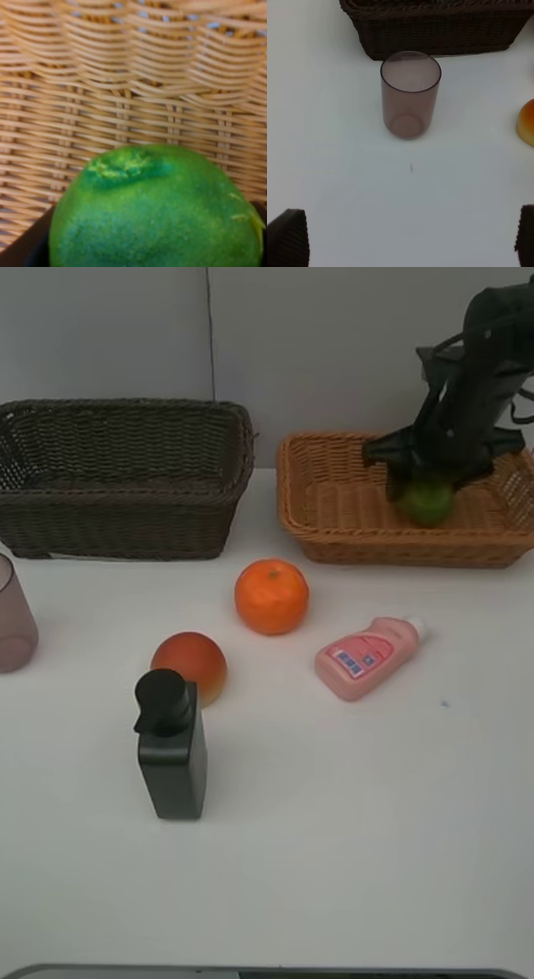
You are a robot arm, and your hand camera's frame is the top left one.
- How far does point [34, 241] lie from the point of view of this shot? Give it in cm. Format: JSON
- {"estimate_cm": 10.5}
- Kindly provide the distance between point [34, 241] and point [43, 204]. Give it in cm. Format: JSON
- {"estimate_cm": 6.1}
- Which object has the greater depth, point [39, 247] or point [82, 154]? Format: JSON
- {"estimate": "point [82, 154]"}
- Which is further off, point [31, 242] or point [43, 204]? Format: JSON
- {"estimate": "point [43, 204]"}
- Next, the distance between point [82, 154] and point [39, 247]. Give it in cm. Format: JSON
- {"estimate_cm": 6.3}
